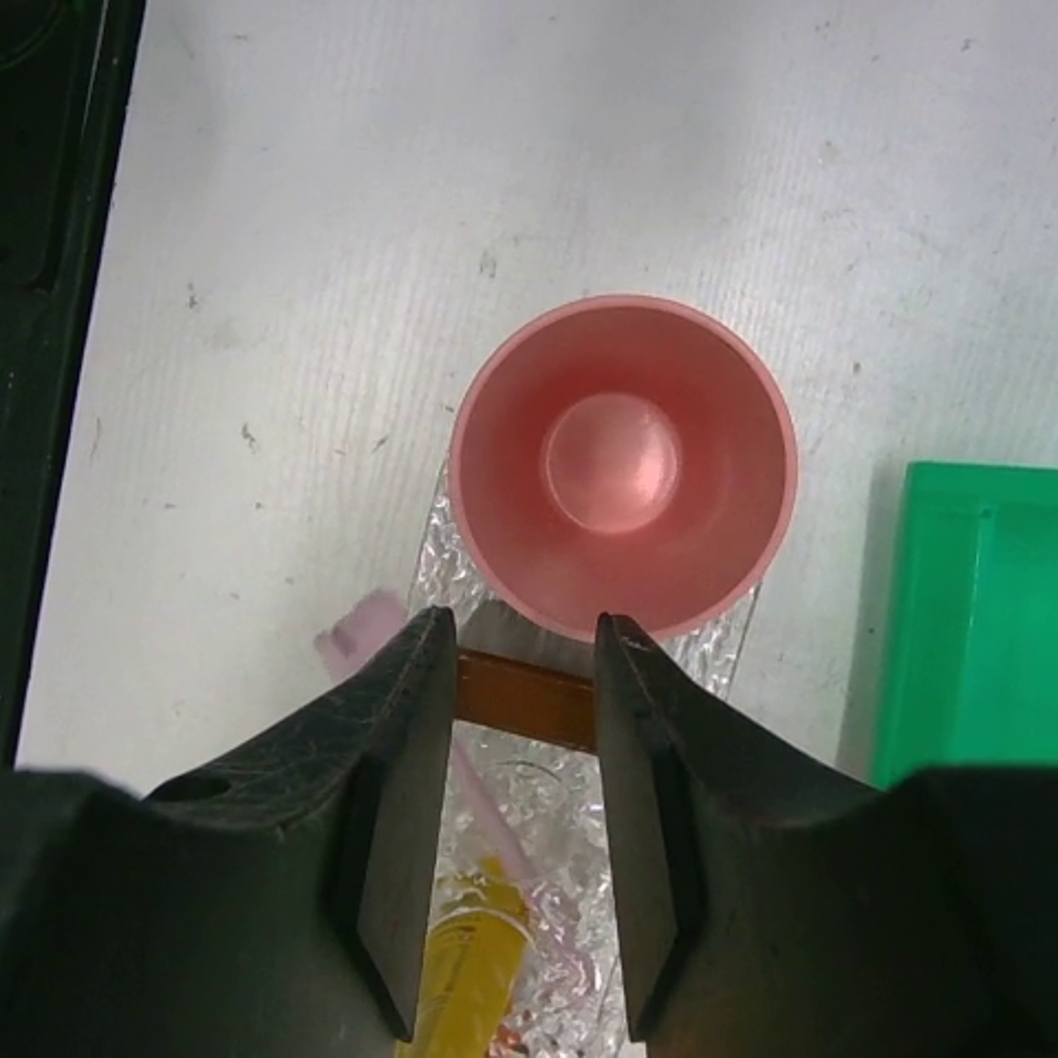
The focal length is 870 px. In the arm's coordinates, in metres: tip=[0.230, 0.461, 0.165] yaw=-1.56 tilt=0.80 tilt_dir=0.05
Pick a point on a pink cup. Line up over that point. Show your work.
Pink cup: at (622, 452)
Going straight down, the gripper lands at: (534, 590)
Offset right in the image ≈ 0.025 m
Offset up in the image ≈ 0.034 m
Image right, in the arm's axes = (cos(yaw), sin(yaw)) = (cos(-1.56), sin(-1.56)) = (0.011, -1.000)
Image up, in the arm's axes = (-sin(yaw), cos(yaw)) = (1.000, 0.011)
Move = offset right × image right + offset up × image up = 0.025 × (0.011, -1.000) + 0.034 × (1.000, 0.011) = (0.034, -0.025) m
Goal = tip + move = (0.230, 0.461) + (0.034, -0.025) = (0.264, 0.436) m
Distance to move = √(0.034² + (-0.025)²) = 0.042 m
Lined up before the move (within 0.02 m)? 0.042 ≥ 0.02, so no
